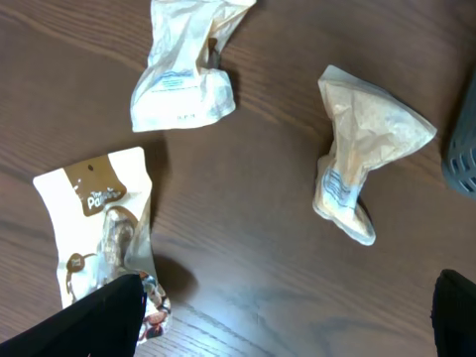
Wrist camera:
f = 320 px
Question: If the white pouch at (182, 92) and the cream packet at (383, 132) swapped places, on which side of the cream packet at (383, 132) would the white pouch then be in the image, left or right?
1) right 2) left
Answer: 1)

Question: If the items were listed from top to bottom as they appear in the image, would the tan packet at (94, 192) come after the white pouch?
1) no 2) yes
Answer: 2)

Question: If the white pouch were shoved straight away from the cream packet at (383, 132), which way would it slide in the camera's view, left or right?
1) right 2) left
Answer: 2)

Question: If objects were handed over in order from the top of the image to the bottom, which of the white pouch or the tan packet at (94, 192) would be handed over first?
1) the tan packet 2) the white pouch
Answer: 2)

